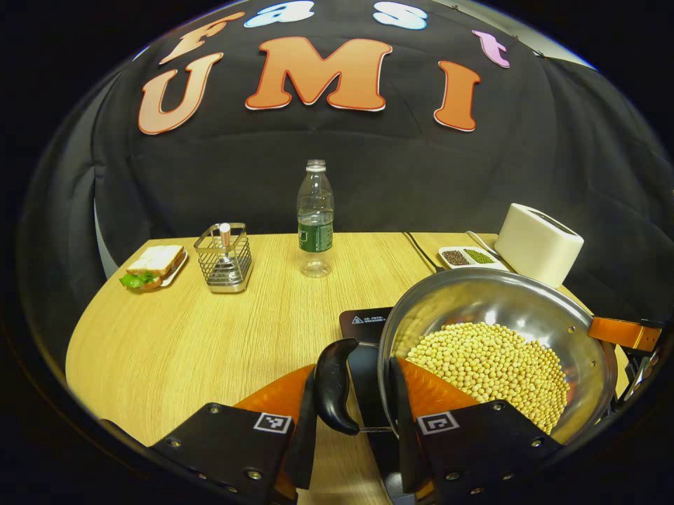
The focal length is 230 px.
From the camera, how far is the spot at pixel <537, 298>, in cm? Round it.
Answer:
20 cm
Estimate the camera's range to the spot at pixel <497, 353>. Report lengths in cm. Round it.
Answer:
18 cm
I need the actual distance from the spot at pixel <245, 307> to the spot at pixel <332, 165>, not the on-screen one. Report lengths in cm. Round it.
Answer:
46 cm
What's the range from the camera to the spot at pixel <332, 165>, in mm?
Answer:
569 mm
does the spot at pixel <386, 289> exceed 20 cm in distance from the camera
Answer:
yep
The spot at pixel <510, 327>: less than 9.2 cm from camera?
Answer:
nope
